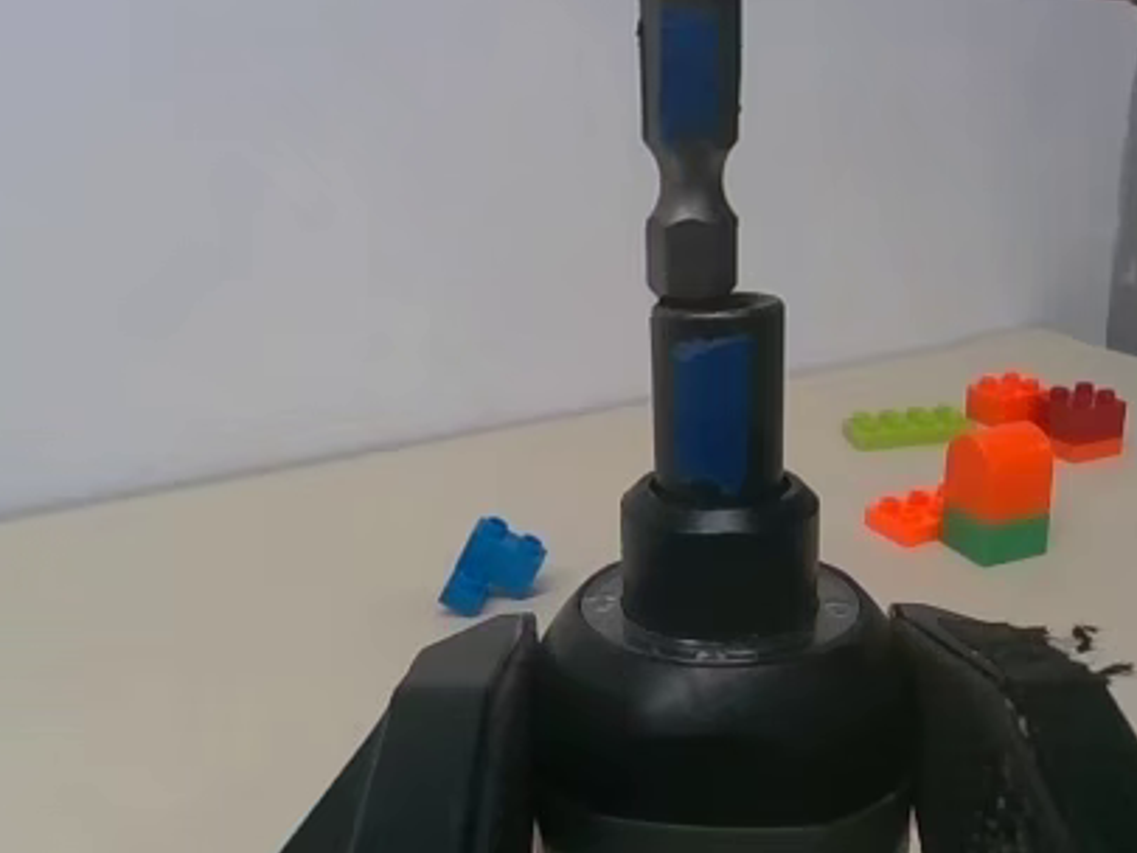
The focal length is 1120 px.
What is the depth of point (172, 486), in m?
0.603
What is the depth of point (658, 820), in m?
0.084
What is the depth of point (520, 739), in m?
0.086
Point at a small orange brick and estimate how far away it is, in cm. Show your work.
Location: (908, 520)
Edges: (866, 519), (941, 519)
Apparent span = 941 - 866 = 75 px
Actual span ~ 3.2 cm
Distance from the camera = focal length * actual span / apparent span = 1120 * 3.2 / 75 = 47.8 cm
